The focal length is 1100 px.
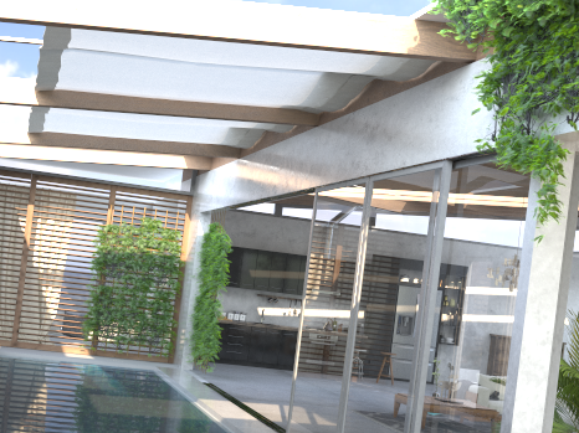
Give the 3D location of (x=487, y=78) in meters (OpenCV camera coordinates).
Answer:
(1.33, -0.92, 7.50)

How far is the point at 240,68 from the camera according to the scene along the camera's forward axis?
33.8 feet

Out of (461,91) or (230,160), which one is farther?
(230,160)

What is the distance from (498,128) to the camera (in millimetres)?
7637

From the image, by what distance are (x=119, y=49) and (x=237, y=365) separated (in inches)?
518

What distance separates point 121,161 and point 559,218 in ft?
41.4

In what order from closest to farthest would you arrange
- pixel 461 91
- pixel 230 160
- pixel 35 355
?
pixel 461 91 → pixel 230 160 → pixel 35 355

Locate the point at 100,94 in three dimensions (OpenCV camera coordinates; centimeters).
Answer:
(-201, -129, 1174)

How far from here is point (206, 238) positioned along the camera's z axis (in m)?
19.0

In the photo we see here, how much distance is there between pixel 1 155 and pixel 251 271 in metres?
5.83

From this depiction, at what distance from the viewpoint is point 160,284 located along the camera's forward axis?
19686 mm

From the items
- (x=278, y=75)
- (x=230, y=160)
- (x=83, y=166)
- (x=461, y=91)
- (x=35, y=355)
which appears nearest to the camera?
(x=461, y=91)

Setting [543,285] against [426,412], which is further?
[426,412]

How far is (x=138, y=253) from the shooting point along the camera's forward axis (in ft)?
64.4

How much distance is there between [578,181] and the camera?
7012 millimetres

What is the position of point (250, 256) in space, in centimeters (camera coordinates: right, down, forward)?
(-77, 79, 2166)

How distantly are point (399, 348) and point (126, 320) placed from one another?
11208 millimetres

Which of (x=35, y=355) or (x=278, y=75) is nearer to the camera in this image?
(x=278, y=75)

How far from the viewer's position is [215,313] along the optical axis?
1772 cm

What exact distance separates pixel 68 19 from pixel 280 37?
1.48 metres

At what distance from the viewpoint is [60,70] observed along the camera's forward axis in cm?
1032

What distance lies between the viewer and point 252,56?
29.2 ft

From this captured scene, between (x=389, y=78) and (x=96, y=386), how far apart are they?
733cm
